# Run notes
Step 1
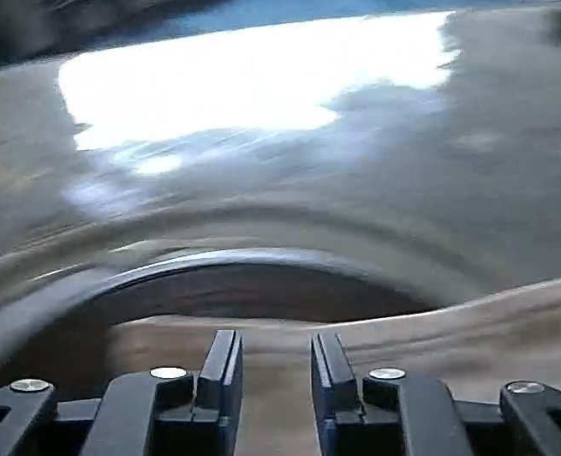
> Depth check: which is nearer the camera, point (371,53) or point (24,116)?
point (24,116)
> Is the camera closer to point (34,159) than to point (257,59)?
yep
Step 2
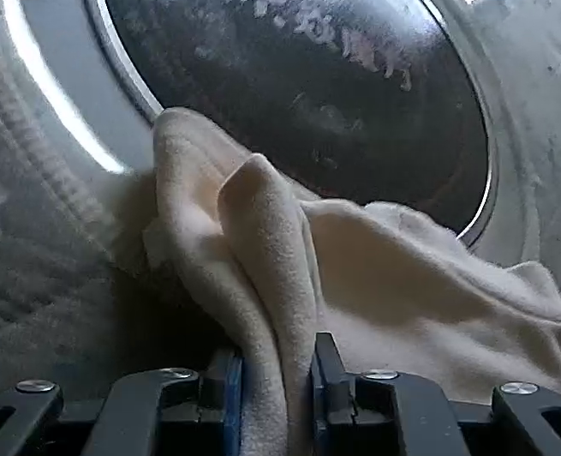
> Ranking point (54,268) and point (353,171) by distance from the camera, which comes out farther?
point (353,171)
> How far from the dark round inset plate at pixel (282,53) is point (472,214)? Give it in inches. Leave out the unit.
4.7
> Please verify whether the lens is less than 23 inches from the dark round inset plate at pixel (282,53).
yep
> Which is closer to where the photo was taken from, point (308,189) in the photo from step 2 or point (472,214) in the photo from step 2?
point (308,189) in the photo from step 2
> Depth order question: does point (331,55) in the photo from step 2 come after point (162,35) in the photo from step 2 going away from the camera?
yep
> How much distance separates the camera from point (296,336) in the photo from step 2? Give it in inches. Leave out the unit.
6.1
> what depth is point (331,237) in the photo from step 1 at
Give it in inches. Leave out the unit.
11.4
